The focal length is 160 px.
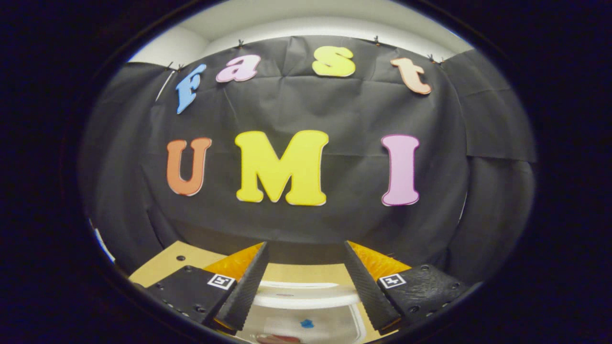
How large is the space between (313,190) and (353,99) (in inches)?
17.20

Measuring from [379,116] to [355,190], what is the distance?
0.343 m

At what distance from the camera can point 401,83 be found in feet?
1.510

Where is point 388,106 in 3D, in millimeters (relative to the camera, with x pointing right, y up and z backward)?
(324, 321, -494)

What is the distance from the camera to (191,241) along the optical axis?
57.5 cm

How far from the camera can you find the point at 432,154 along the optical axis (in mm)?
483

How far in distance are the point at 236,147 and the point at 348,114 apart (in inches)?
18.03

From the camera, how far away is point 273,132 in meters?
0.540

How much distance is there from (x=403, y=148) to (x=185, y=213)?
1.036 m

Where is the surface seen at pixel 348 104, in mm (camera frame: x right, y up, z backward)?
(157, 315, -516)

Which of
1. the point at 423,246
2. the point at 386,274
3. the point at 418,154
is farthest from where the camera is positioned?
the point at 423,246

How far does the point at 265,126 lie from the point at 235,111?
171 millimetres

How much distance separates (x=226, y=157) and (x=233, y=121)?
0.174 meters

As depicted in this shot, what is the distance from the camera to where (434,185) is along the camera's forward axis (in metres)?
0.502

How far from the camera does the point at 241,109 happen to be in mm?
532

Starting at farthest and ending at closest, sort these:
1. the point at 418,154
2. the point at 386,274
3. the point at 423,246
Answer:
the point at 423,246, the point at 418,154, the point at 386,274

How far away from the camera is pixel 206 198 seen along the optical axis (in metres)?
0.558

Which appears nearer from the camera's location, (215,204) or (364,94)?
(364,94)

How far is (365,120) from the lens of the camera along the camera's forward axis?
515 mm

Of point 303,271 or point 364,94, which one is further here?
point 303,271

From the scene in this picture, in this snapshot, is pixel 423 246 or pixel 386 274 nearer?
pixel 386 274

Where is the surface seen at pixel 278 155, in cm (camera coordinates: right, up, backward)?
(-10.7, 8.7, -54.9)

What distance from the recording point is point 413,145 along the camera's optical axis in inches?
19.14
